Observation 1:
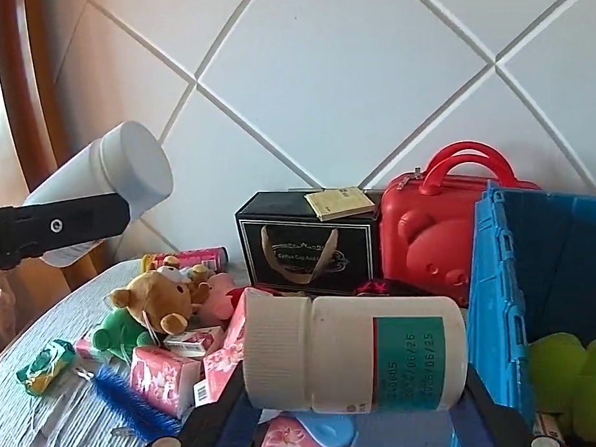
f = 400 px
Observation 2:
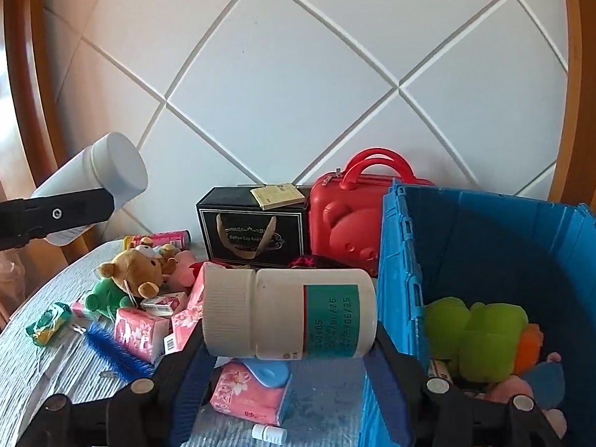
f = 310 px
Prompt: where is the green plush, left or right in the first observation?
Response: right

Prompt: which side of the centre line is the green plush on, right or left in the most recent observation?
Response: right

